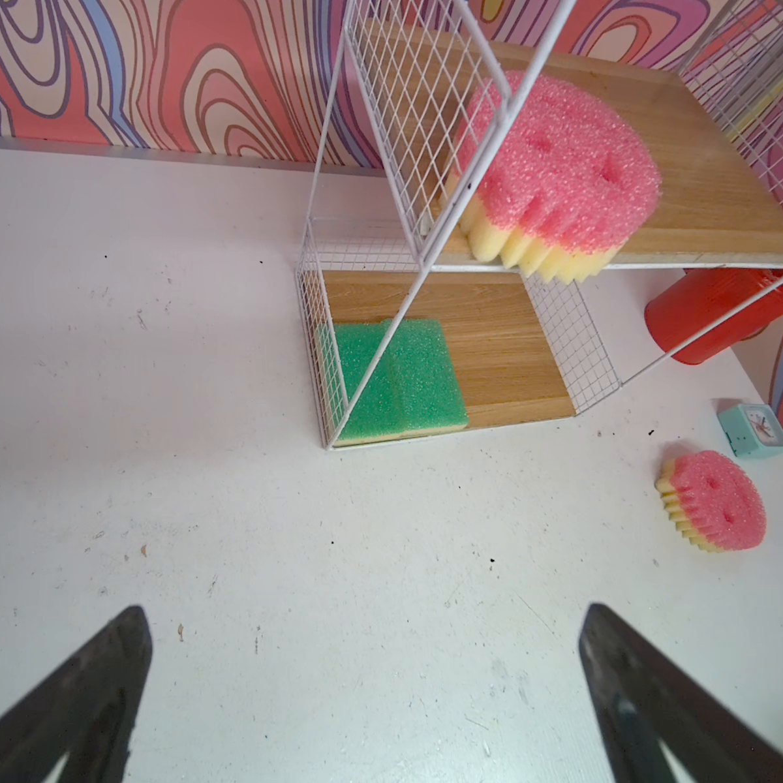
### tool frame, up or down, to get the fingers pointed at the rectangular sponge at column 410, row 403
Down.

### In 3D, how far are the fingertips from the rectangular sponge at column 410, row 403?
Roughly 33.0 cm.

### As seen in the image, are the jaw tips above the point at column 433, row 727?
Yes.

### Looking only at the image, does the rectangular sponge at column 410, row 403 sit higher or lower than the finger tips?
Higher.

